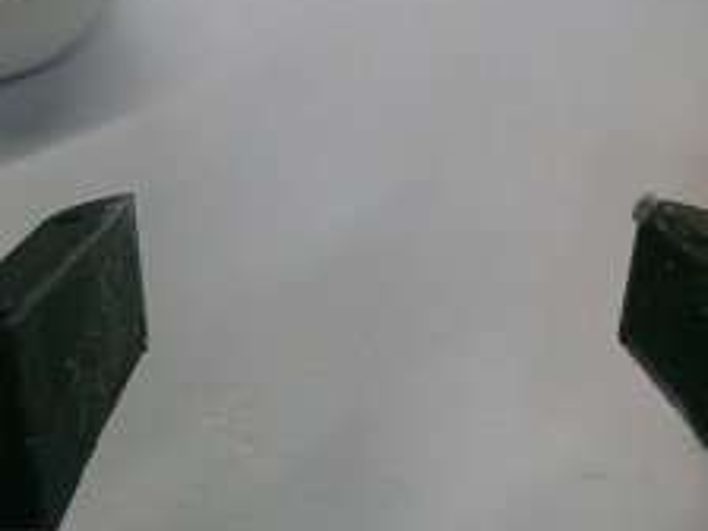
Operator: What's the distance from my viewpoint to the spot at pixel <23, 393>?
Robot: 7.1 cm
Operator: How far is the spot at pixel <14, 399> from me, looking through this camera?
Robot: 7.1 cm
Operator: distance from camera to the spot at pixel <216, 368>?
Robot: 17.8 cm
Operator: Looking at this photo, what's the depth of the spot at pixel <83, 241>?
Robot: 8.8 cm
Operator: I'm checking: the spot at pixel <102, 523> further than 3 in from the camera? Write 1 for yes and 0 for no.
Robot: 1
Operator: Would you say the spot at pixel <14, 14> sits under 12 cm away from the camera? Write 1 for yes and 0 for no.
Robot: 0
